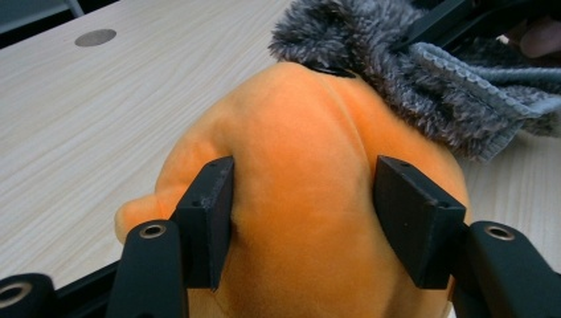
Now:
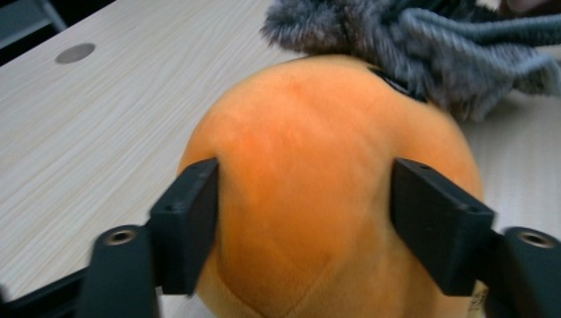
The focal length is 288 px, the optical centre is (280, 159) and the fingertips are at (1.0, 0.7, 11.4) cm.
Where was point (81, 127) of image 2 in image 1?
[95, 111]
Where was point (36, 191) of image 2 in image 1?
[40, 172]
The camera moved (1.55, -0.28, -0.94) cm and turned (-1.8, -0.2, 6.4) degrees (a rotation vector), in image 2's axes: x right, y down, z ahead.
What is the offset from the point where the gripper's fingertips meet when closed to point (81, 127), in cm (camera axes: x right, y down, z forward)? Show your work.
Same point in image 1: (95, 111)
Lens distortion: small
Without the rotation = (95, 111) rotated by (1.8, 0.2, -6.4) degrees = (91, 123)
Shift in x = 91 − 81 = 10 px
Pixels from centre = 91 − 280 = -189 px
Depth = (focal length × move right − pixels from centre × move ahead) / shift = (288 × 1.55 − (-189) × (-0.94)) / 10 = (446.4 − 177.66) / 10 = 268.74 / 10 = 26.9 cm
Right of the camera ≈ -18.8 cm
Down from the camera ≈ -3.0 cm
From the fingertips = (right, down, depth) − fingertips = (-18.8, -3.0, 26.9) − (1.0, 0.7, 11.4) = (-19.8, -3.7, 15.5) cm
Is that point where the fingertips would close? no
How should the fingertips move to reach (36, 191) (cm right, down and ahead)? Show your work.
Same point in image 1: (40, 172)
Lens distortion: small
Without the rotation = (40, 172) rotated by (1.8, 0.2, -6.4) degrees = (45, 189)
Shift in x = 45 − 36 = 9 px, too small to triangulate
Depth by eye ≈ 22.3 cm
Right of the camera ≈ -19.1 cm
Down from the camera ≈ 2.5 cm
From the fingertips = (right, down, depth) − fingertips = (-19.1, 2.5, 22.3) − (1.0, 0.7, 11.4) = (-20.1, 1.8, 10.9) cm
Is that point where the fingertips would close? no
